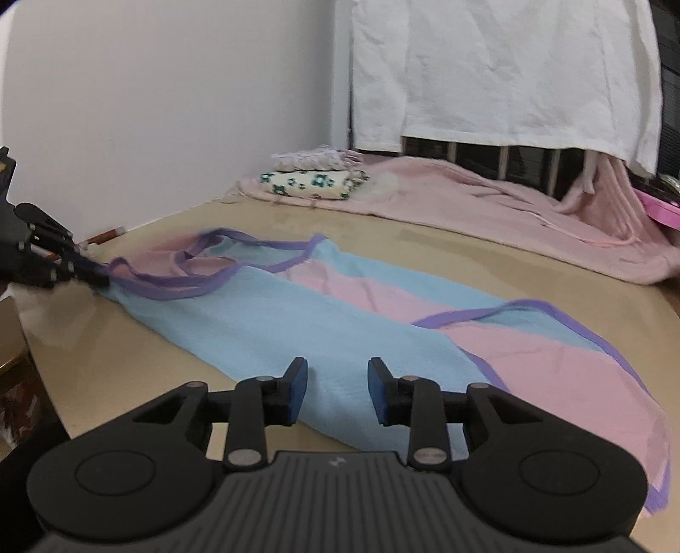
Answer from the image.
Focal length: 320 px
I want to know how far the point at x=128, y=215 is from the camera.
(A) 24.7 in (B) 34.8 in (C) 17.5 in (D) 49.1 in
(C)
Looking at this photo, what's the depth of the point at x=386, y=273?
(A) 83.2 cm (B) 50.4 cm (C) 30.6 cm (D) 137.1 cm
(C)
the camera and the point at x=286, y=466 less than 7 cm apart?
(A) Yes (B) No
(A)
